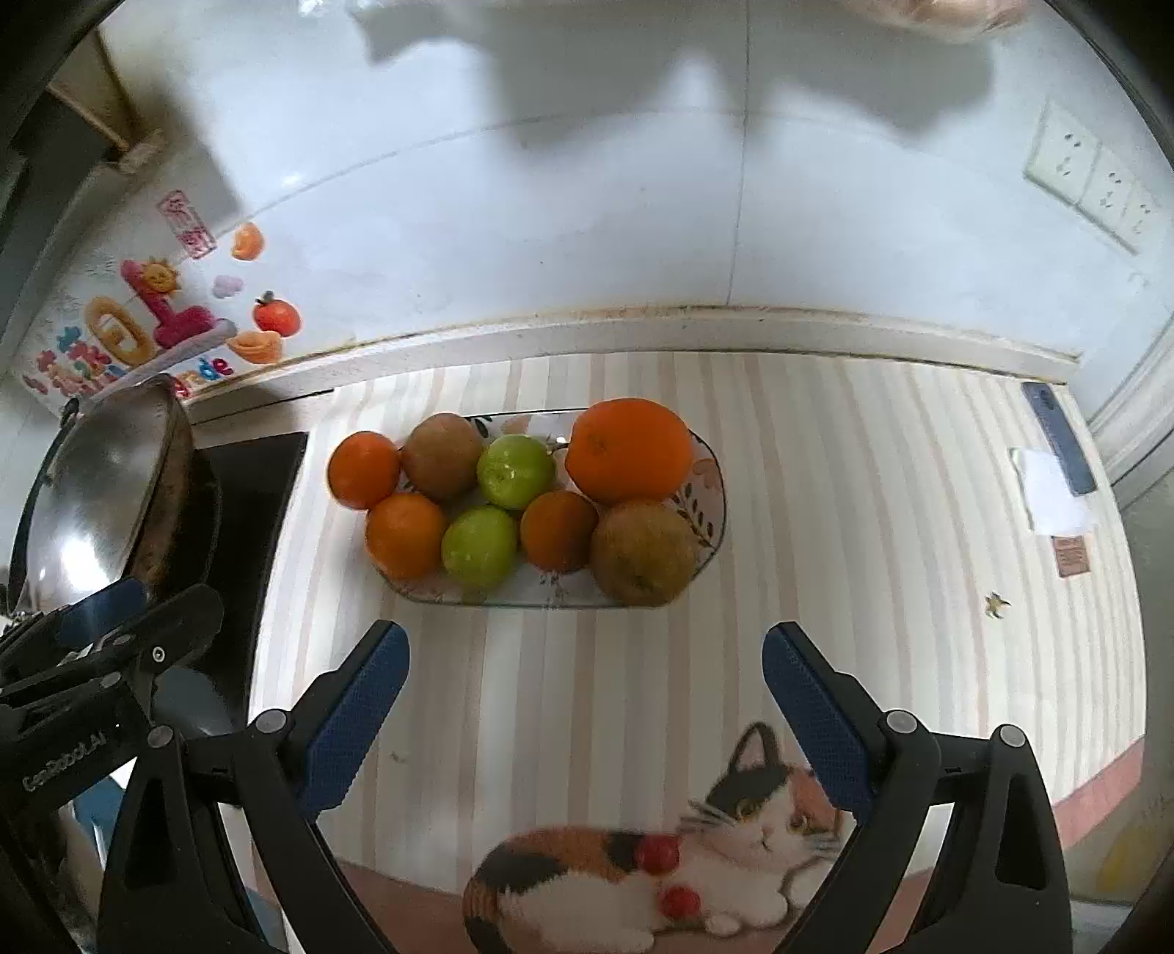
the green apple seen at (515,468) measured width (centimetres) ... 5
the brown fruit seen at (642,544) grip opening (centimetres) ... 6
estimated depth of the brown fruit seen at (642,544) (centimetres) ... 25
